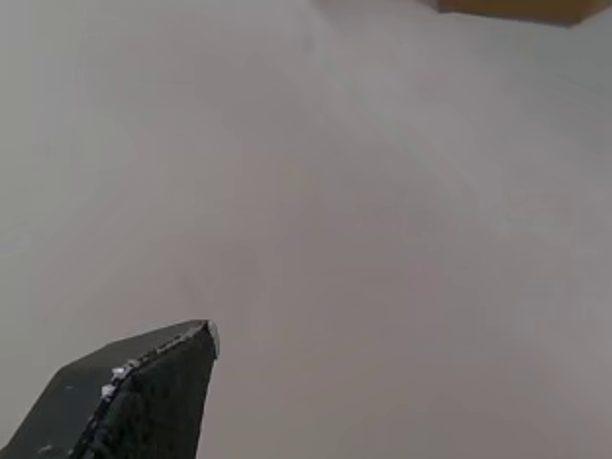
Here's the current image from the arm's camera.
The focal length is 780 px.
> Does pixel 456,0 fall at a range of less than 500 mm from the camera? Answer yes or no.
Yes
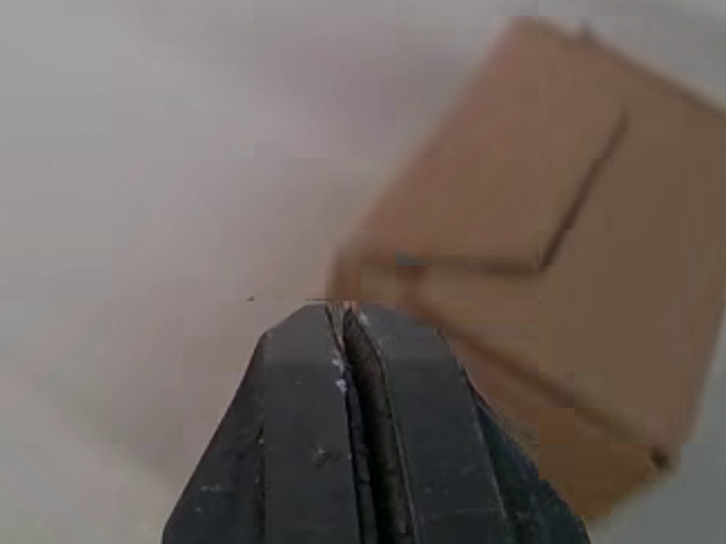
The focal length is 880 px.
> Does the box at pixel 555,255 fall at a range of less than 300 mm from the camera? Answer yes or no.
Yes
